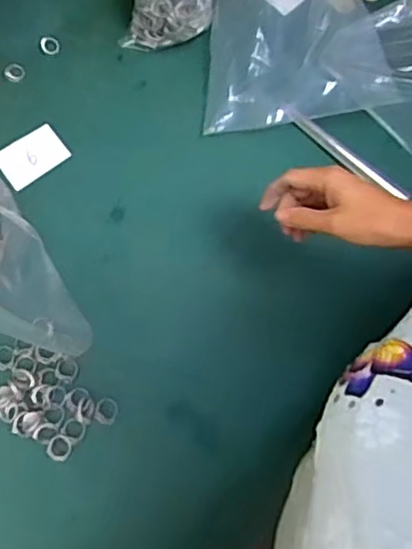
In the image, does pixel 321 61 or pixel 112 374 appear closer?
pixel 112 374

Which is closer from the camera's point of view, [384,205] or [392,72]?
[384,205]

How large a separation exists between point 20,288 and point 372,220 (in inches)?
12.72

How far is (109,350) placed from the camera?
63.9 centimetres

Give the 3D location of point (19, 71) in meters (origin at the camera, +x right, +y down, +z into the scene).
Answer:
(-0.223, -0.242, 0.705)

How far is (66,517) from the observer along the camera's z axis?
0.628 metres

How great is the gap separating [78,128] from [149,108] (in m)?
0.089

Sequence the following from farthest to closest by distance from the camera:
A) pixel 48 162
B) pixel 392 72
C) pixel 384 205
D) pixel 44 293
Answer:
pixel 392 72 → pixel 48 162 → pixel 44 293 → pixel 384 205

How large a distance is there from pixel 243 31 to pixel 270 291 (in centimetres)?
31.1

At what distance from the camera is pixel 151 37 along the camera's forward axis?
0.724 metres

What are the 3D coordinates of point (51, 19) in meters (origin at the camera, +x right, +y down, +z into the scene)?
(-0.193, -0.318, 0.729)

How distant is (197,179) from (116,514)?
347 millimetres

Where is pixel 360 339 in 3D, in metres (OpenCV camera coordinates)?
(0.148, 0.058, 0.661)

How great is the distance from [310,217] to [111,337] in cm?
23.7

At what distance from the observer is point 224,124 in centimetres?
71.9

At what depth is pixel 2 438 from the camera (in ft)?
2.048

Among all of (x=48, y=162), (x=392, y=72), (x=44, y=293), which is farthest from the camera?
(x=392, y=72)

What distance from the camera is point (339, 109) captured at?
72.2cm

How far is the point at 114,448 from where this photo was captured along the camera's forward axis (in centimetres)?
63.9

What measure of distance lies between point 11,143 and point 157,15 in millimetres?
228

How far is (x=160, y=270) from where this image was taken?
2.238ft

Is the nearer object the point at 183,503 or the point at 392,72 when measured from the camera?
the point at 183,503

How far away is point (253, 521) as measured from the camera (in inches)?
25.64
